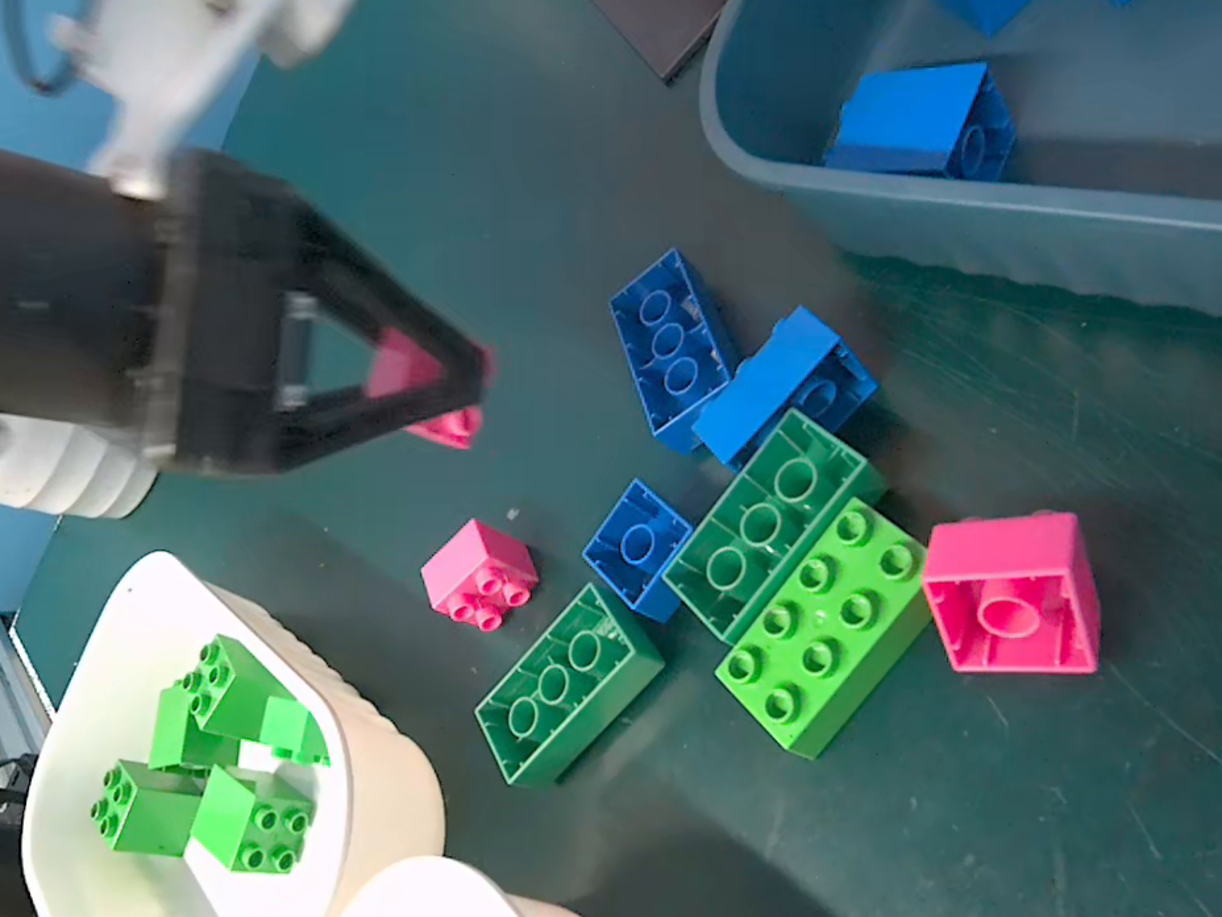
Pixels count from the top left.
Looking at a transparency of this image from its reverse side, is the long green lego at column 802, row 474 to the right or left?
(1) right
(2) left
2
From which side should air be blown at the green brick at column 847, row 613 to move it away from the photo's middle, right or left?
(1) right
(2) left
2
